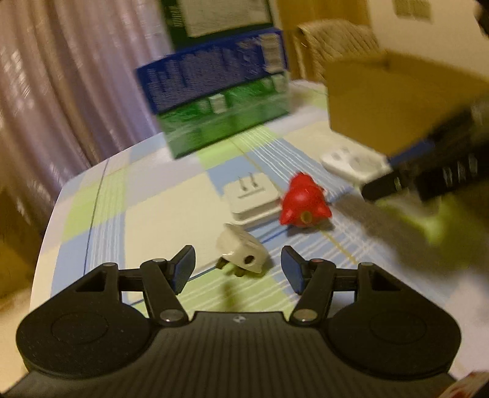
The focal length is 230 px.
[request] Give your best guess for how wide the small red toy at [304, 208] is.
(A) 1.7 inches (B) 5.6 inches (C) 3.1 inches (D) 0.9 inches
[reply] (A)
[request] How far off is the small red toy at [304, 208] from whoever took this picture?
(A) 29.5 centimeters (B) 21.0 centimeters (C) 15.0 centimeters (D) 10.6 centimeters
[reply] (B)
